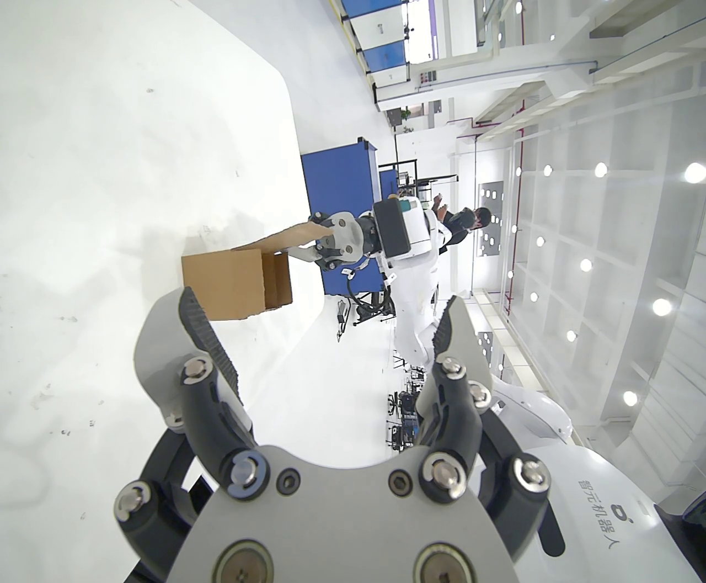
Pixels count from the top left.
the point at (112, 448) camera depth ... 22.8 cm.
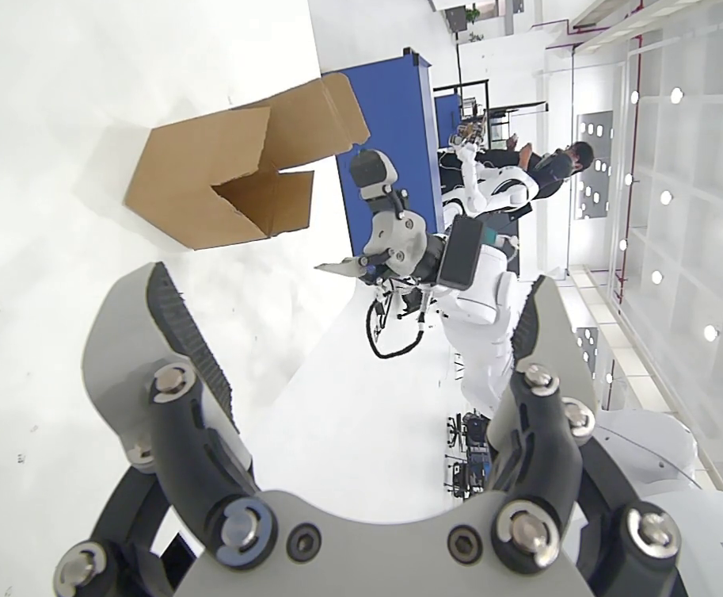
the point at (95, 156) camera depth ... 28.1 cm.
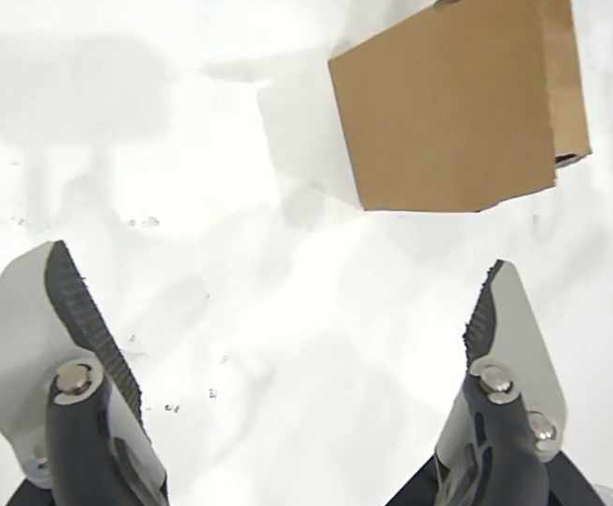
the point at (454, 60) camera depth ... 17.7 cm.
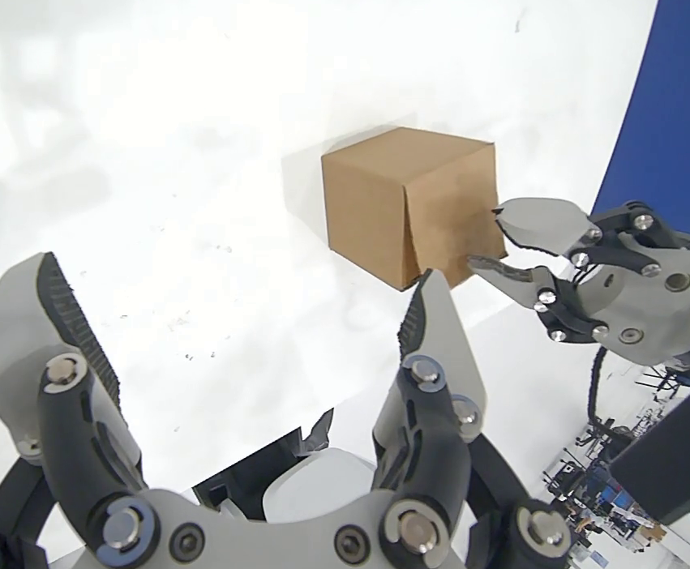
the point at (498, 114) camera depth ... 39.4 cm.
